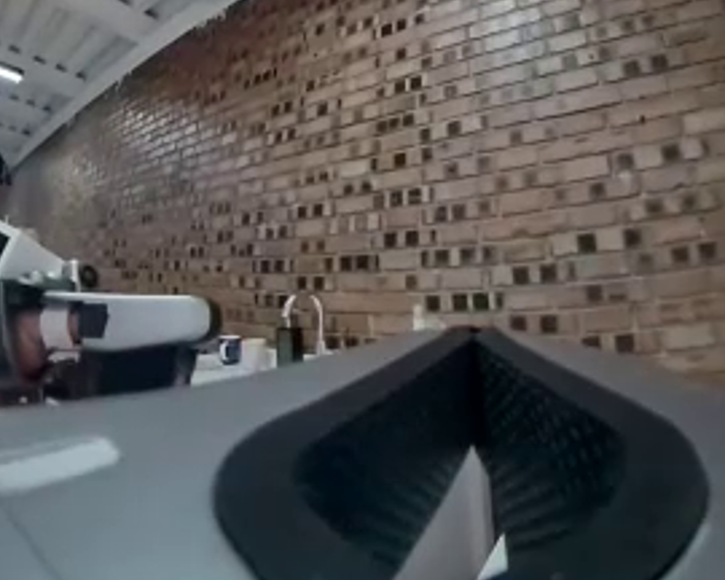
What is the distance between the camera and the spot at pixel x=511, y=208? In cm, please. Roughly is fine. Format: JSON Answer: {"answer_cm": 97}
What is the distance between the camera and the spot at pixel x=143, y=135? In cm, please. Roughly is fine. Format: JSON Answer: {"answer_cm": 235}
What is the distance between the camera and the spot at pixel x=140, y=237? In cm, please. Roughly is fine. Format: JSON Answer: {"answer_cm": 226}
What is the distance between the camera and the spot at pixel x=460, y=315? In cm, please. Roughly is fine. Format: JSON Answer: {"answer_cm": 108}
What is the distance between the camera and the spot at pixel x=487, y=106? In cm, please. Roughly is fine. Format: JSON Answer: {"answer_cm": 99}
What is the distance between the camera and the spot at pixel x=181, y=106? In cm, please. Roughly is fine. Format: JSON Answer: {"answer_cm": 207}
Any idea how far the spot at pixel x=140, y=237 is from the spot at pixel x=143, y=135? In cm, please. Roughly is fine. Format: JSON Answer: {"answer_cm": 64}
